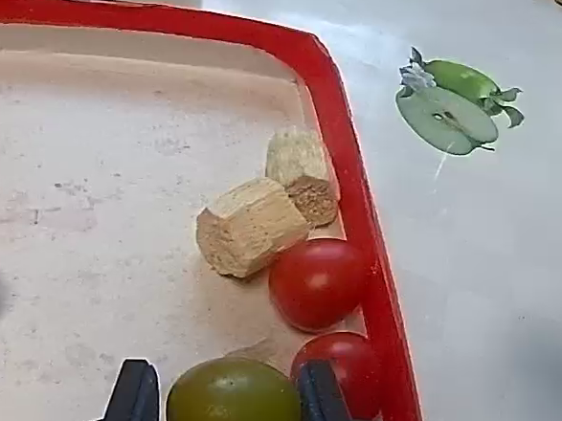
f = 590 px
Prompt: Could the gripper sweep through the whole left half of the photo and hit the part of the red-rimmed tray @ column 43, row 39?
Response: yes

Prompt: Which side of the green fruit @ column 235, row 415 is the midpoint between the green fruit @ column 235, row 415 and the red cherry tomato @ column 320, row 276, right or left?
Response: right

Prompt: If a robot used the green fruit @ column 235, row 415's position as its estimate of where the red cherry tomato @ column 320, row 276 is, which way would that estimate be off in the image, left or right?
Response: left

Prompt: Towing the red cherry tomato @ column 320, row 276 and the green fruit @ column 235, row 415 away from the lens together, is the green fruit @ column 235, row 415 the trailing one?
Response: yes

